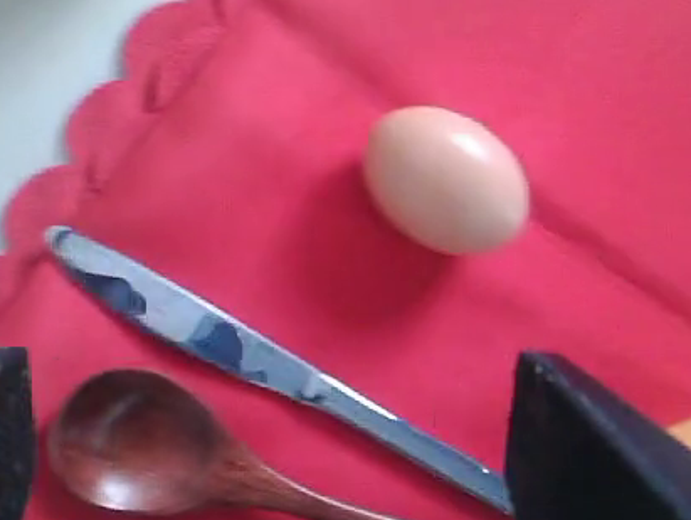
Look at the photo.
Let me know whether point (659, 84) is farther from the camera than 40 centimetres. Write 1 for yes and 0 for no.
0

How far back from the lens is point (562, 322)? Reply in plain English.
Measured from the camera, point (562, 322) is 30.0 centimetres away.

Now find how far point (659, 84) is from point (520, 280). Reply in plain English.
Taking depth into account, point (520, 280) and point (659, 84) are 9.4 centimetres apart.

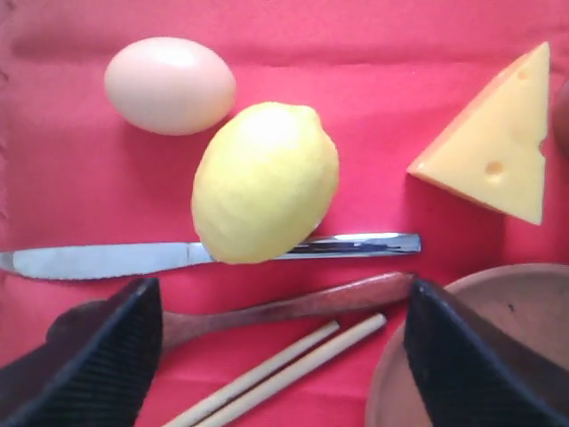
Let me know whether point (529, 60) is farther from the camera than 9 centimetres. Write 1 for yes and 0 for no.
1

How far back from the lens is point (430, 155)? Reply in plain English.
Measured from the camera, point (430, 155) is 18.2 centimetres away.

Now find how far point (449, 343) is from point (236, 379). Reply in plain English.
Taking depth into account, point (236, 379) and point (449, 343) are 14.4 centimetres apart.

